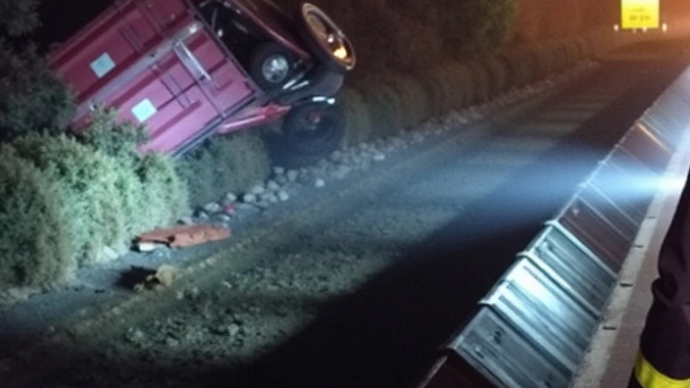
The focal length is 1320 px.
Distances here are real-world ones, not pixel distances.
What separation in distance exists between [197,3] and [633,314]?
6054 mm

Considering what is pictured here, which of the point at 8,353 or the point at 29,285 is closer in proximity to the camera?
the point at 8,353

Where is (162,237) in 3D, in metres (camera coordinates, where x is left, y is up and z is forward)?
(1.58, -0.38, 11.51)

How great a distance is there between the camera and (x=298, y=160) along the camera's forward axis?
16.5 meters

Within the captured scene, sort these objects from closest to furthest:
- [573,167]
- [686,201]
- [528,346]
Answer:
[686,201], [528,346], [573,167]

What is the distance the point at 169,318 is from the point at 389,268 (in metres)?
2.42

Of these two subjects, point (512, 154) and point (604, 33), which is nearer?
point (512, 154)

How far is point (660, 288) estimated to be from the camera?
3169 millimetres

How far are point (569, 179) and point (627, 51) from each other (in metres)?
35.7

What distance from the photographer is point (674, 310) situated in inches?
122

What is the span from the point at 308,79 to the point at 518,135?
7976 millimetres

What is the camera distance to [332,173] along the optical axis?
16304mm

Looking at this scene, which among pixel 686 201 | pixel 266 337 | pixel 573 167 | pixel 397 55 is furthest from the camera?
pixel 397 55

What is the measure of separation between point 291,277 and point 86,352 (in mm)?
2597

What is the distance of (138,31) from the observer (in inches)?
513

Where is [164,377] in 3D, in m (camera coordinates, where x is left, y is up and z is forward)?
(1.07, -1.09, 7.90)

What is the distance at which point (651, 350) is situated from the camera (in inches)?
126

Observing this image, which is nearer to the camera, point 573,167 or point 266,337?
point 266,337

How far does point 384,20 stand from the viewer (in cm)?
2300

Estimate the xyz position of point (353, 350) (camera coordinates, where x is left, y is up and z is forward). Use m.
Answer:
(-0.06, -1.02, 8.56)

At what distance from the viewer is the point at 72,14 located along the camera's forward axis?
18300mm

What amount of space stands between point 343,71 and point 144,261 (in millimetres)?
4327

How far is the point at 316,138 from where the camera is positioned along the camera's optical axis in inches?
663
